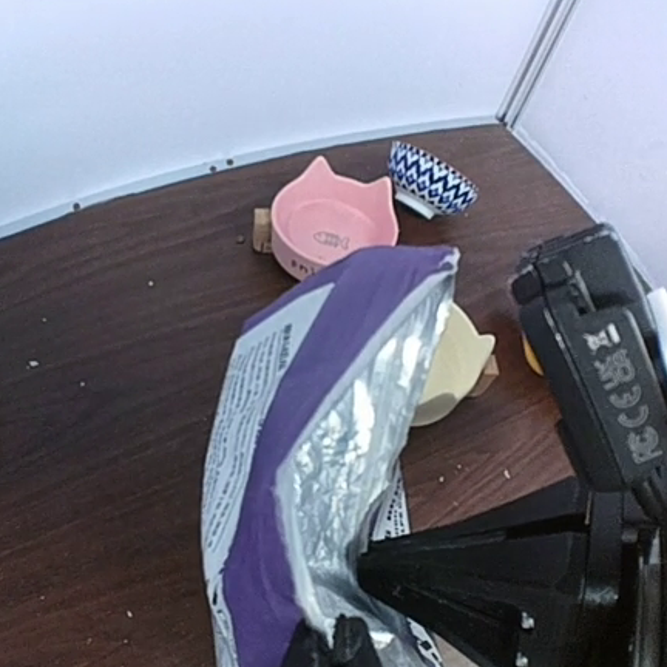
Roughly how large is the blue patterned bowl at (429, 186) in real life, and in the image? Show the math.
Physical size ≈ 9.9 cm
Opposite edges: (389, 161), (465, 209)
Size in the image = √((465 - 389)² + (209 - 161)²) = 90 px
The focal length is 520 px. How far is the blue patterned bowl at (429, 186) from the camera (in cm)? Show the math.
Distance from the camera = focal length × physical size / size in the image = 520 × 9.9 / 90 = 57.2 cm
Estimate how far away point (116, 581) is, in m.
0.352
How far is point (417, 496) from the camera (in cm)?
42.9
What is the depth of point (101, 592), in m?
0.345
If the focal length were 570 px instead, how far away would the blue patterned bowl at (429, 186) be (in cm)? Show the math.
Distance from the camera = focal length × physical size / size in the image = 570 × 9.9 / 90 = 62.7 cm
